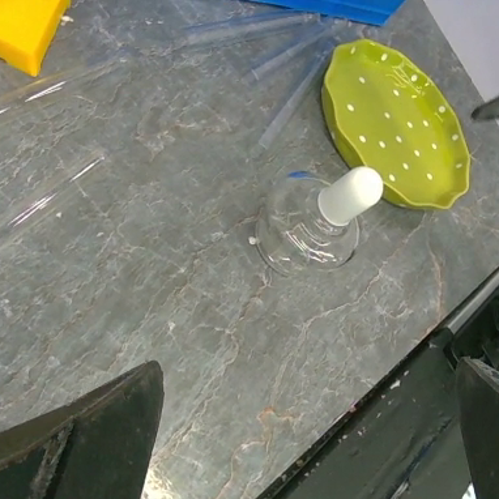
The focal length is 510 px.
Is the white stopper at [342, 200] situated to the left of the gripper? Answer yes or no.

no

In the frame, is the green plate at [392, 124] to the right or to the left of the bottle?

right

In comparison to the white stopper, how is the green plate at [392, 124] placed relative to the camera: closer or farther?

farther

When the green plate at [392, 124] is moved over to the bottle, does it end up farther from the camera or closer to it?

closer

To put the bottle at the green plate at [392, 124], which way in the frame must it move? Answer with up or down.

up

